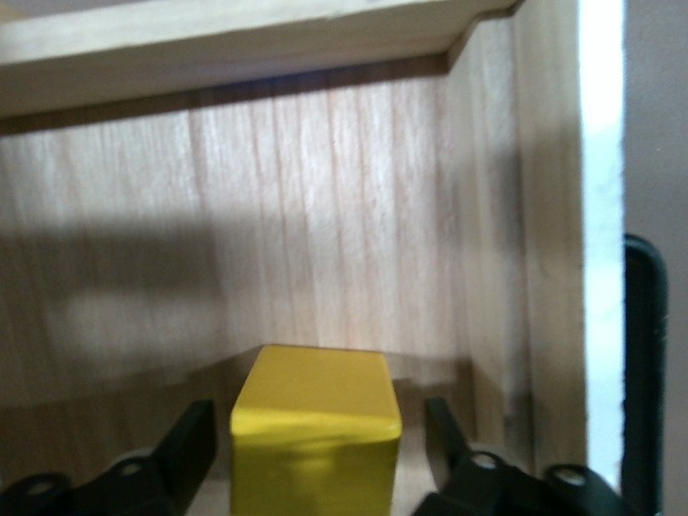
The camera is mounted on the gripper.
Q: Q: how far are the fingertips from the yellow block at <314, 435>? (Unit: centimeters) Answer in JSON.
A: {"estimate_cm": 4.7}
